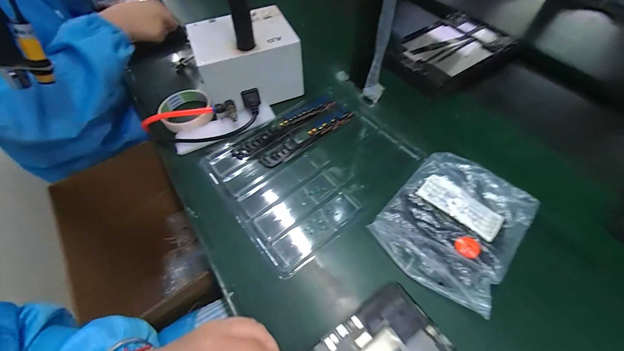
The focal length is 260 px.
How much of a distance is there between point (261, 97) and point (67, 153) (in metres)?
0.460

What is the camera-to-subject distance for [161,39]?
0.513 metres

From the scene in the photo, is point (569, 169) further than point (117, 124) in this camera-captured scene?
No

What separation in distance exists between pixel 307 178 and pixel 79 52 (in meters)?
0.388

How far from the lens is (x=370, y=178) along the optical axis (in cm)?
37.2

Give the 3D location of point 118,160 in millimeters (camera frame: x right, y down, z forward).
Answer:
(-449, -35, 610)

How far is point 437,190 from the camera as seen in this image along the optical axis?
342mm

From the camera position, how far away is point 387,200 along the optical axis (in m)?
0.356

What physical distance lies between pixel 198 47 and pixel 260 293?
441 mm

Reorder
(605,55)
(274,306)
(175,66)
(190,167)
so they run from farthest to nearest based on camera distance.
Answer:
(605,55) > (175,66) > (190,167) > (274,306)

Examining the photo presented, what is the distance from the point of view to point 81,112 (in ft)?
1.334

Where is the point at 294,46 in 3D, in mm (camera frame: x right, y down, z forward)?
(-26, -193, 394)

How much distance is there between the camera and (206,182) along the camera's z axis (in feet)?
1.220

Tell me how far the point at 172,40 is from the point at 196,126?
0.230m

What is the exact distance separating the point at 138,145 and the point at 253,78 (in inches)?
15.30

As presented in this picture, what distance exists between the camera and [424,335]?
0.782 ft

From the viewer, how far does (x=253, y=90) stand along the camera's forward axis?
428 millimetres

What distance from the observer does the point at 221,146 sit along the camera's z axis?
416mm

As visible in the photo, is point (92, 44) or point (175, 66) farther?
point (175, 66)

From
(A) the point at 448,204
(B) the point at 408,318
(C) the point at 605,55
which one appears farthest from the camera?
(C) the point at 605,55

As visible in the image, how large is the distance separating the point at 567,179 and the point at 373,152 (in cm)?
28.5

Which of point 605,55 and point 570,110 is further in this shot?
point 605,55

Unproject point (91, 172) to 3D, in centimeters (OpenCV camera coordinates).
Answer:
(-50.0, -0.7, 59.6)
